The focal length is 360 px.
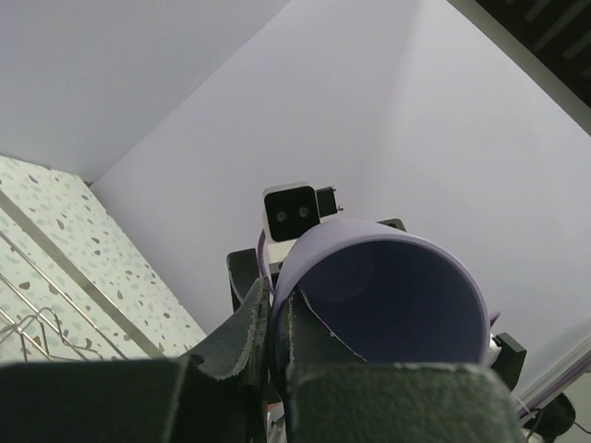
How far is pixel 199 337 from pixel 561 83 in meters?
2.632

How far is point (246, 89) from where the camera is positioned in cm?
87.9

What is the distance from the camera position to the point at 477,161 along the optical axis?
795 mm

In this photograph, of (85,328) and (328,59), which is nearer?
(85,328)

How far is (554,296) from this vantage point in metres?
0.758

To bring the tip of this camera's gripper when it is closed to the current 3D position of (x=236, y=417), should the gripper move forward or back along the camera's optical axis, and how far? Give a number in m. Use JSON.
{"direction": "back", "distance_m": 0.094}

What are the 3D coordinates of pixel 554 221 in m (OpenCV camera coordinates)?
(0.545, -0.007, 0.766)

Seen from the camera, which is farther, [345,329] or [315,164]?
[315,164]

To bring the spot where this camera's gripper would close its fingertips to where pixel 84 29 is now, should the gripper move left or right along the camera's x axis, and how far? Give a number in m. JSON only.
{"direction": "left", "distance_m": 0.342}

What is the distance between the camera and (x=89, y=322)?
51.0 cm

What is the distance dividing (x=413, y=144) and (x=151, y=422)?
854 mm

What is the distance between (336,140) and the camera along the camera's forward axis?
842 millimetres

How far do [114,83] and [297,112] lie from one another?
0.392m

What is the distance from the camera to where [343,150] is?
0.838 metres

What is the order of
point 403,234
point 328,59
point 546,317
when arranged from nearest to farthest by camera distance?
point 403,234 < point 546,317 < point 328,59

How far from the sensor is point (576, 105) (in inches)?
87.58

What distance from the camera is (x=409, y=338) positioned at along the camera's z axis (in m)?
0.161

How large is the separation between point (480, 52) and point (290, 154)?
1.608ft

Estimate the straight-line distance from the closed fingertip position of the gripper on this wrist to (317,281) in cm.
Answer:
5.6

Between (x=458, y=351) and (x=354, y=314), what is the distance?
2.56 inches

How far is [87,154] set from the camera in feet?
2.650

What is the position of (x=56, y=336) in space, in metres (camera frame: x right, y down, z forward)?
(-0.315, 0.144, 0.458)

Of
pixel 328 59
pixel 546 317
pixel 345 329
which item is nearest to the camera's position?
pixel 345 329

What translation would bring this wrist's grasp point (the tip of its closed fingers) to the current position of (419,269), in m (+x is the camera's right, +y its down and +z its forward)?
(0.060, -0.004, 0.010)

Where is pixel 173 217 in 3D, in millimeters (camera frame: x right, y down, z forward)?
(-316, -18, 885)

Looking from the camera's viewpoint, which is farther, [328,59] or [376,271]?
[328,59]

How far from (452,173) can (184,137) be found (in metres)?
0.643
